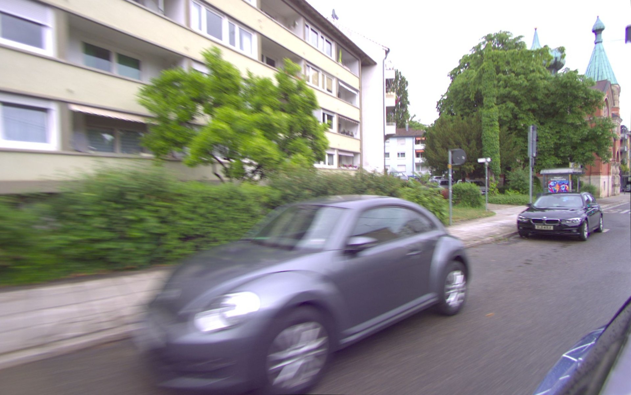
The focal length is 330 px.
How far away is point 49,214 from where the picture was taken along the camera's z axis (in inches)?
209

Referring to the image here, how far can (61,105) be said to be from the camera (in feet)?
33.5

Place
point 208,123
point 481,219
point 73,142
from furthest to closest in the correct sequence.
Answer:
point 481,219 > point 73,142 > point 208,123

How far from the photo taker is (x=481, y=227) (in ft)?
39.1

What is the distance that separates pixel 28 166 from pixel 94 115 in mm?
3562

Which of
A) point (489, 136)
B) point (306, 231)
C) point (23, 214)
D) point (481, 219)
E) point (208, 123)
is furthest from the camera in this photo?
point (489, 136)

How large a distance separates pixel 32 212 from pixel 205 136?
4.70 meters

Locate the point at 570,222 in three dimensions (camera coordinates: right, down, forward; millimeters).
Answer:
(7652, 819, 9652)

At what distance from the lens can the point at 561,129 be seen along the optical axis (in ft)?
96.0

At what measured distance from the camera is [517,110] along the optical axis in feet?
96.9

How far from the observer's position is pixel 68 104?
10.3m

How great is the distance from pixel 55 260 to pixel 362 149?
29391 millimetres

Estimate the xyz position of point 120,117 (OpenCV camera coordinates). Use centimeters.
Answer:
(-686, -266, 1175)

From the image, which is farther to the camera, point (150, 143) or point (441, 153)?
point (441, 153)

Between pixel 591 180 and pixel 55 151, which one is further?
pixel 591 180

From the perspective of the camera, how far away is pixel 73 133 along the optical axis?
1054 centimetres

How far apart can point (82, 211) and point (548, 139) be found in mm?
34246

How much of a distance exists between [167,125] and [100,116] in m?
4.15

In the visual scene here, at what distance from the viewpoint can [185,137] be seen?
10670 mm

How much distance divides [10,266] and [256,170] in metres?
8.74

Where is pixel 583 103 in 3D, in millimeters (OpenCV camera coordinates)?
(23638, -7517, 28363)

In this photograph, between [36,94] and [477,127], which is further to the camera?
[477,127]

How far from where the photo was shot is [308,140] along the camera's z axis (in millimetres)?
12648
